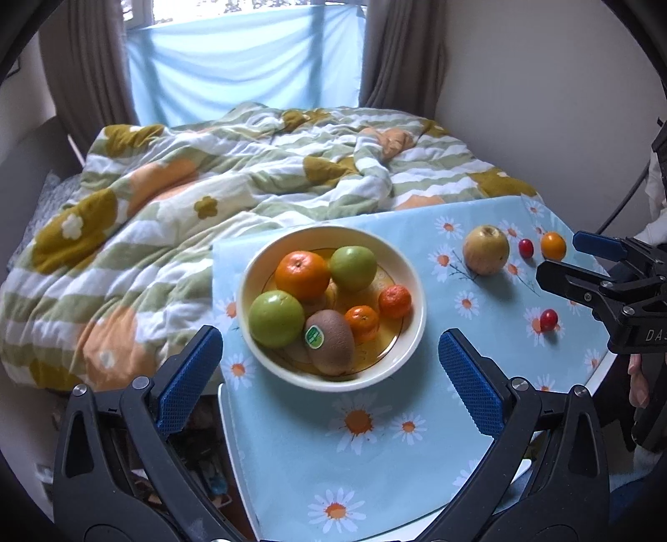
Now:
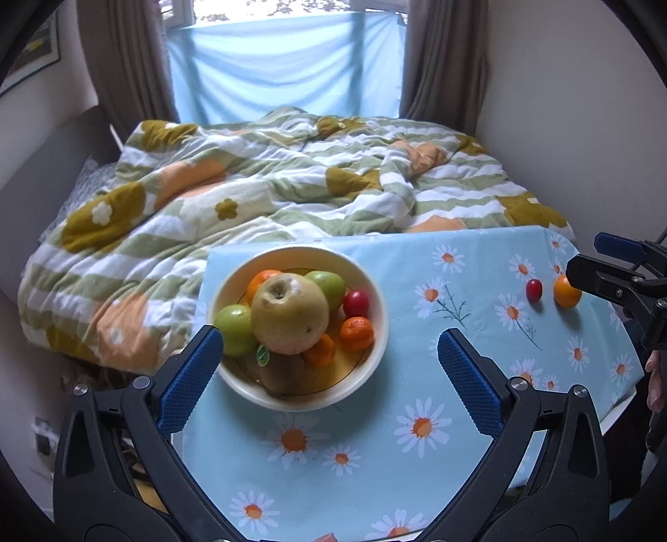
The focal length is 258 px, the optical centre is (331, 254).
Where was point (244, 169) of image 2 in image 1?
[216, 166]
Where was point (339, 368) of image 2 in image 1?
[383, 340]
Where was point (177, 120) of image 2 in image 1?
[139, 124]
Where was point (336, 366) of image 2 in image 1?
[380, 339]
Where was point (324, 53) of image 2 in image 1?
[284, 47]
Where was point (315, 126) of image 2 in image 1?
[281, 119]
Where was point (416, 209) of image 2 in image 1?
[394, 191]
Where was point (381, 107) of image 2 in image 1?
[340, 98]
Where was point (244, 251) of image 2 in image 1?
[250, 241]
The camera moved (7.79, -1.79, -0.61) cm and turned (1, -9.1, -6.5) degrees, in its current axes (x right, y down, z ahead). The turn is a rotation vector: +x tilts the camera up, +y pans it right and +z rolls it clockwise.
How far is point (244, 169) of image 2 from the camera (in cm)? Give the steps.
In image 1: (216, 166)
Lens distortion: too large to triangulate
Estimated depth ≈ 80.4 cm
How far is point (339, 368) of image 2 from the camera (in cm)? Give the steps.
In image 1: (383, 340)
Lens distortion: too large to triangulate
Estimated depth ≈ 25.2 cm
